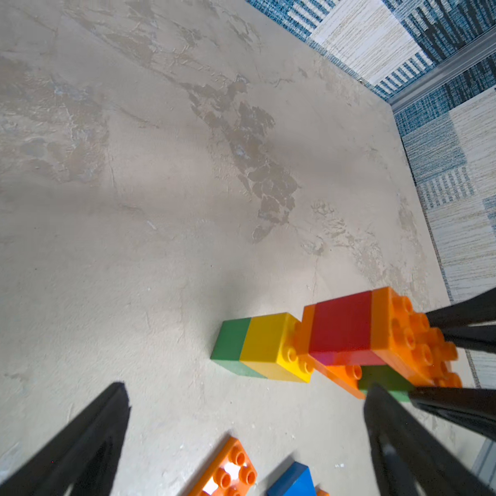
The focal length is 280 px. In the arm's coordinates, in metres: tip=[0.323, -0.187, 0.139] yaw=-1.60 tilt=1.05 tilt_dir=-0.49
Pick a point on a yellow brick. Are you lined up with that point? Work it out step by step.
Yellow brick: at (268, 354)
Spot straight below the gripper: (136, 386)
Error right in the picture ≈ 0.058 m
Error up in the picture ≈ 0.018 m
Picture right, in the arm's axes = (cos(yaw), sin(yaw)) = (cos(-1.60), sin(-1.60)) = (-0.029, -1.000)
Picture up, in the arm's axes = (-sin(yaw), cos(yaw)) = (1.000, -0.029)
Move = error right × picture right + error up × picture up = 0.058 × (-0.029, -1.000) + 0.018 × (1.000, -0.029) = (0.016, -0.059) m
New position = tip + move = (0.323, -0.187) + (0.016, -0.059) = (0.339, -0.246) m
Distance to move = √(0.016² + (-0.059)²) = 0.061 m
Lined up (within 0.02 m)? 0.061 ≥ 0.02, so no
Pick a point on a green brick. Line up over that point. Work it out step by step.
Green brick: at (381, 374)
Spot straight below the gripper: (136, 386)
Error right in the picture ≈ 0.104 m
Error up in the picture ≈ 0.006 m
Picture right, in the arm's axes = (cos(yaw), sin(yaw)) = (cos(-1.60), sin(-1.60)) = (-0.029, -1.000)
Picture up, in the arm's axes = (-sin(yaw), cos(yaw)) = (1.000, -0.029)
Move = error right × picture right + error up × picture up = 0.104 × (-0.029, -1.000) + 0.006 × (1.000, -0.029) = (0.003, -0.104) m
New position = tip + move = (0.323, -0.187) + (0.003, -0.104) = (0.326, -0.291) m
Distance to move = √(0.003² + (-0.104)²) = 0.104 m
Lined up before the move (within 0.02 m)? 0.104 ≥ 0.02, so no
